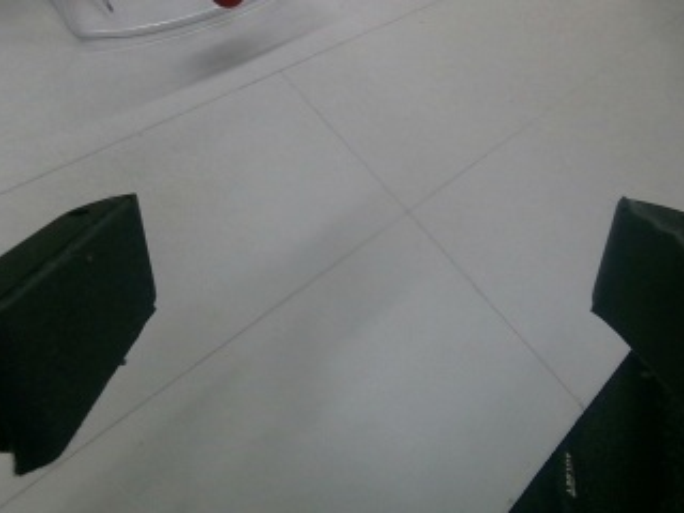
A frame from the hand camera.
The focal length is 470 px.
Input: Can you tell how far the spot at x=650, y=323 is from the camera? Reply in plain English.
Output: In this image, the depth of the spot at x=650, y=323 is roughly 75 mm.
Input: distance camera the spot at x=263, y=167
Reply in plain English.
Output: The depth of the spot at x=263, y=167 is 198 mm.
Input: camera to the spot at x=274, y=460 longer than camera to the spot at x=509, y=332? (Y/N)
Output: N
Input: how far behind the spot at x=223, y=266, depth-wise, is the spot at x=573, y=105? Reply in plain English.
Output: Seen from the camera, the spot at x=573, y=105 lies further off than the spot at x=223, y=266 by about 83 mm.
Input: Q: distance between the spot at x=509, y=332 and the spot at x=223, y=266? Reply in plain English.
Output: Between the spot at x=509, y=332 and the spot at x=223, y=266, the distance is 119 mm.
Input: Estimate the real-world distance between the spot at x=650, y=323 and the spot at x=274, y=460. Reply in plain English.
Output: A string stretched from the spot at x=650, y=323 to the spot at x=274, y=460 would measure 120 mm.
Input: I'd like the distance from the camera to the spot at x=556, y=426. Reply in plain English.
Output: In this image, the depth of the spot at x=556, y=426 is roughly 180 mm.
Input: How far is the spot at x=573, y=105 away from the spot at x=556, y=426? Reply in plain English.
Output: The distance of the spot at x=573, y=105 from the spot at x=556, y=426 is about 176 mm.
